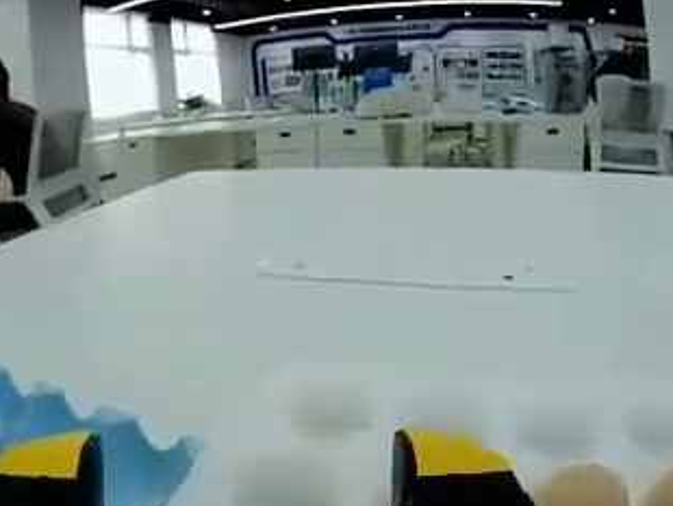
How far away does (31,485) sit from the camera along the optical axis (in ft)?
0.210

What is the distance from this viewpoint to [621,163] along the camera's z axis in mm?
2258

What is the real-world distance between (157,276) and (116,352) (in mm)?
152

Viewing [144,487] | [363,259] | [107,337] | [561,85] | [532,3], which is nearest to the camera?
[144,487]

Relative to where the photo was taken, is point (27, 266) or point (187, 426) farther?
point (27, 266)

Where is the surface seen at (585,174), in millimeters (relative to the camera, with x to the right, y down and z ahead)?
(516, -147, 834)

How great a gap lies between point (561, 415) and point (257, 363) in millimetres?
192

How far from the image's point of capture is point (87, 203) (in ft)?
6.566

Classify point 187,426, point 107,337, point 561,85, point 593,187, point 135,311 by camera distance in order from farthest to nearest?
point 561,85 → point 593,187 → point 135,311 → point 107,337 → point 187,426

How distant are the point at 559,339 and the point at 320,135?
2494 mm

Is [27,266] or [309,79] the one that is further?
[309,79]

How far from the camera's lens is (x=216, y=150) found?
3.670 meters

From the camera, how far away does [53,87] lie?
351.1 cm

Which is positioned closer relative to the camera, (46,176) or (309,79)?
(46,176)

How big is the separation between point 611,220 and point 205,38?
6190mm

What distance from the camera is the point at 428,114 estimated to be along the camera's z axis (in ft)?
9.439

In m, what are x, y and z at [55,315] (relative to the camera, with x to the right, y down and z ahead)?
(-0.250, 0.061, 0.356)

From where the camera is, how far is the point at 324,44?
6.099 metres

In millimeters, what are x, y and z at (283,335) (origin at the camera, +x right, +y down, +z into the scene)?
(-38, 60, 331)

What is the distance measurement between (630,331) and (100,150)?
3522 mm

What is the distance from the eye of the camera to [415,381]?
0.227 meters

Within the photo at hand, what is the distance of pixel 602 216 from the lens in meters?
0.573

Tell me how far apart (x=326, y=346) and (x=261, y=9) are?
6541 millimetres
